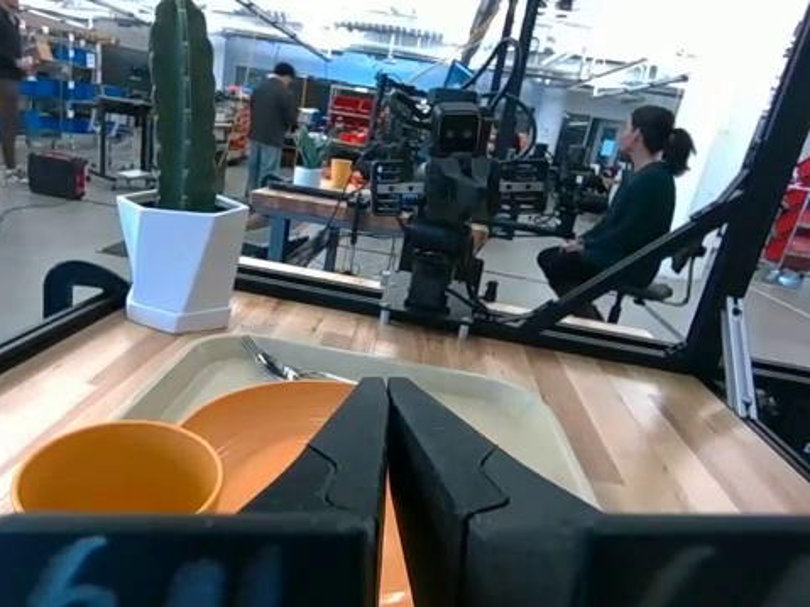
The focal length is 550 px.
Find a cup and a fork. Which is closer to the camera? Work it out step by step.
Cup: at (124, 465), depth ≈ 25.2 cm
Fork: at (274, 366), depth ≈ 56.8 cm
Comparison: 25.2 < 56.8
Closer to the camera: cup
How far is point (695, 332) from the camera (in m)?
0.71
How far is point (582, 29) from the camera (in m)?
4.12
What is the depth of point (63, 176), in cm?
477.9
